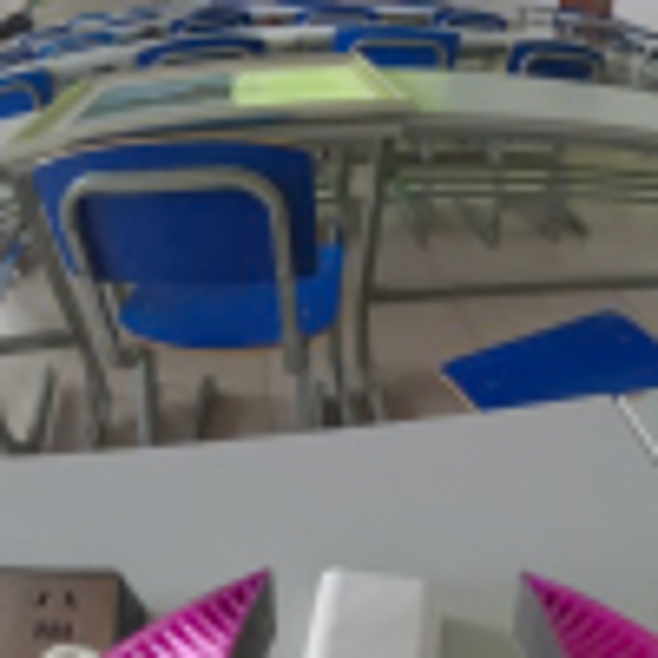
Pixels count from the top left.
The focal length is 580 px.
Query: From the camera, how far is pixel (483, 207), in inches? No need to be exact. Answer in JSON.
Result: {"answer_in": 92}
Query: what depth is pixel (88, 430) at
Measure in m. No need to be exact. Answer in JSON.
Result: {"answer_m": 1.32}
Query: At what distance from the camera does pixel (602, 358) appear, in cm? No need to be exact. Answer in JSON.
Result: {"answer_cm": 88}
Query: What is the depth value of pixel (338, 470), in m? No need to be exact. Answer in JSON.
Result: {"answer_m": 0.29}
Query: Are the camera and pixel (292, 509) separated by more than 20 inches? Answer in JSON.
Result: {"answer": false}
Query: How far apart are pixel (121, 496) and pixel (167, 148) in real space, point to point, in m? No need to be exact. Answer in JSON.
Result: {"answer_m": 0.46}
